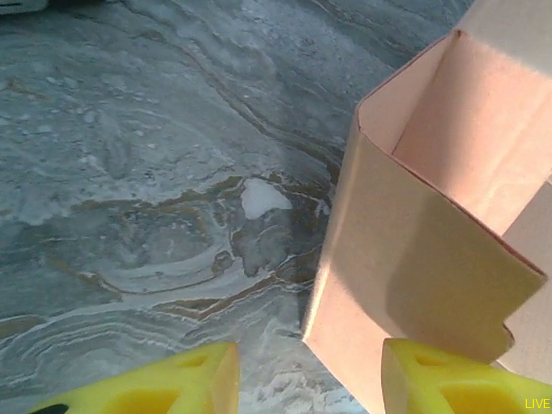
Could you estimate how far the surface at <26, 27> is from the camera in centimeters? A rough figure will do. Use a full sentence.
The surface at <26, 27> is at a depth of 17 cm.
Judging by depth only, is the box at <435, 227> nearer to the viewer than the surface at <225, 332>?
yes
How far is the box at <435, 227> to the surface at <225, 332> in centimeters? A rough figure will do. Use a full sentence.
The distance from the box at <435, 227> to the surface at <225, 332> is 9 cm.
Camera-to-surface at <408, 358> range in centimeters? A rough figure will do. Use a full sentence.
The surface at <408, 358> is at a depth of 8 cm.
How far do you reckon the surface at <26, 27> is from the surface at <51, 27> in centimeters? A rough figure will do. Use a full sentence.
The actual distance between the surface at <26, 27> and the surface at <51, 27> is close to 1 cm.
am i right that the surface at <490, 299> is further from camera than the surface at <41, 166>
no
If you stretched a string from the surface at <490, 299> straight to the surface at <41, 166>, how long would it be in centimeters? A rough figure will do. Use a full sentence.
The real-world distance between the surface at <490, 299> and the surface at <41, 166> is approximately 14 cm.
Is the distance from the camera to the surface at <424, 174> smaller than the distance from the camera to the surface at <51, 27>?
yes
